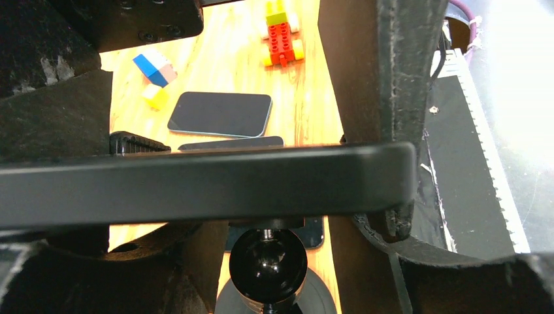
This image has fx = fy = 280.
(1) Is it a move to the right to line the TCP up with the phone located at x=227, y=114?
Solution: nope
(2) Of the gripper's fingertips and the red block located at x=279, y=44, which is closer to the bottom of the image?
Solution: The gripper's fingertips are closer to the bottom edge than the red block located at x=279, y=44.
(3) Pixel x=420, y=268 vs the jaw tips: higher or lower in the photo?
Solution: Pixel x=420, y=268 is lower in the photo.
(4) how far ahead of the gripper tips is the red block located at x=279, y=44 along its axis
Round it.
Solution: Looking down the gripper's axis, the fingertips are behind the red block located at x=279, y=44 by 0.31 metres.
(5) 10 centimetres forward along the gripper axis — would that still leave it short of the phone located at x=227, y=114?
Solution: yep
